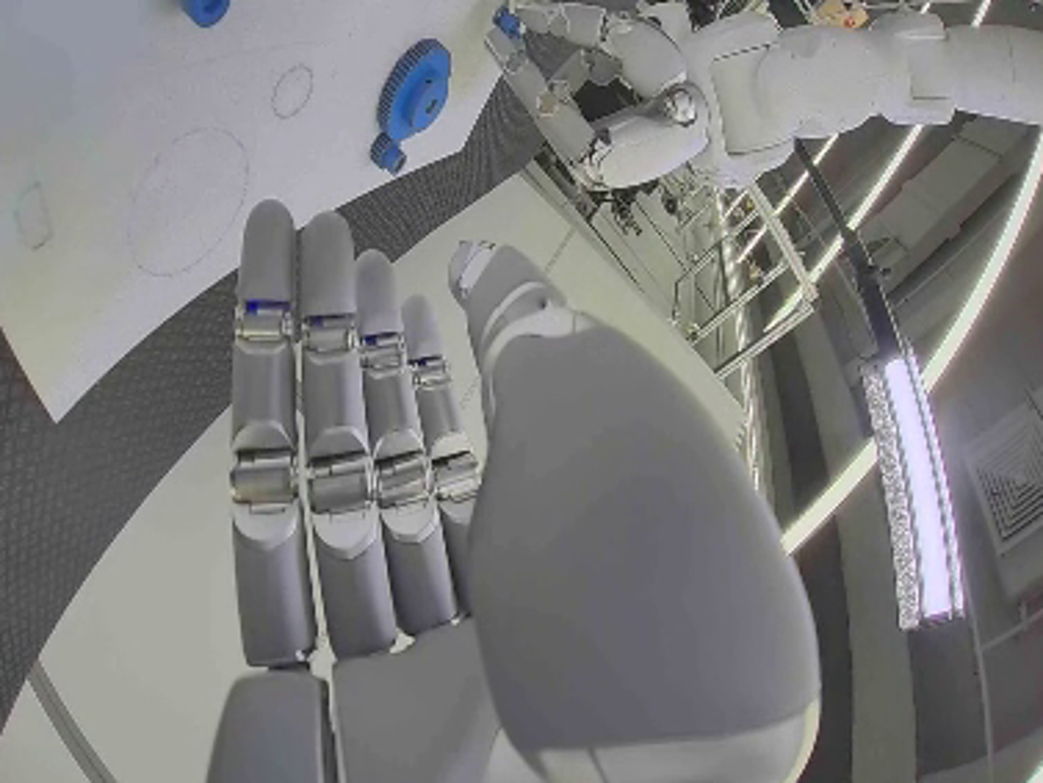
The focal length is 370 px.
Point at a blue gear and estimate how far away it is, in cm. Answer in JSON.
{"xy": [413, 89], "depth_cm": 19.8}
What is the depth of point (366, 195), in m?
0.269
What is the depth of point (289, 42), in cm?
11.1
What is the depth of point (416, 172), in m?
0.327
